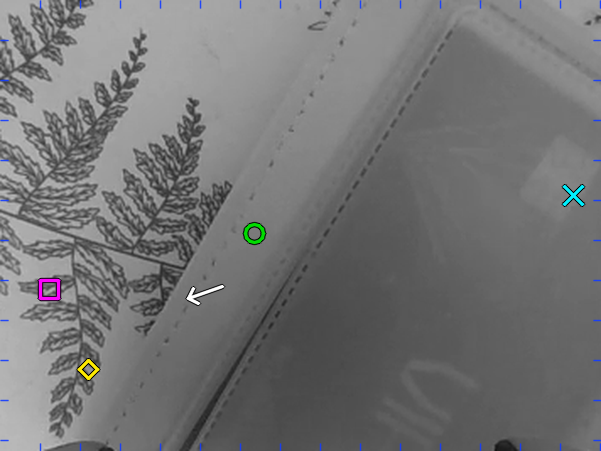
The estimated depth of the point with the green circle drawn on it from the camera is 10.6 centimetres.
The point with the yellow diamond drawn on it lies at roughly 11.4 centimetres from the camera.
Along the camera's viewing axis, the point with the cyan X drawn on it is 10.6 centimetres out.
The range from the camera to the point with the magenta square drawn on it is 11.2 centimetres.
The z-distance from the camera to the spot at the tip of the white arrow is 10.8 centimetres.
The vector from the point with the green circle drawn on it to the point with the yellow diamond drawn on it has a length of 3.8 centimetres.
